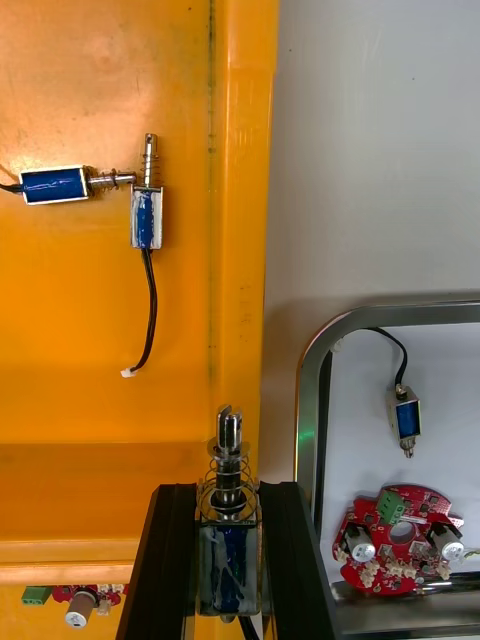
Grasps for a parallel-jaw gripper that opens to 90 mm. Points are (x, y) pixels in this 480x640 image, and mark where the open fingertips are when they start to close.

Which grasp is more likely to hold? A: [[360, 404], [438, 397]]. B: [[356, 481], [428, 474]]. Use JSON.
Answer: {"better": "A", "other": "misses"}

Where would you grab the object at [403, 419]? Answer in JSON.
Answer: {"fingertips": [[370, 420], [428, 406]]}

